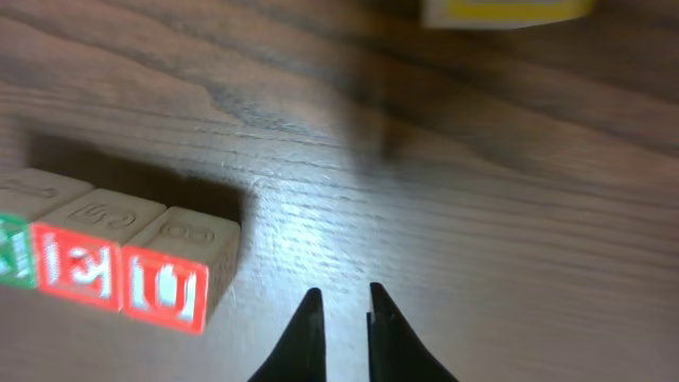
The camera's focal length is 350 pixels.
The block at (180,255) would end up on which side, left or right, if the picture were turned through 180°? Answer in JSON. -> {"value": "right"}
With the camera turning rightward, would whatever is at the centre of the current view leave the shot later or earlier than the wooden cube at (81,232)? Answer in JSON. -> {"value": "later"}
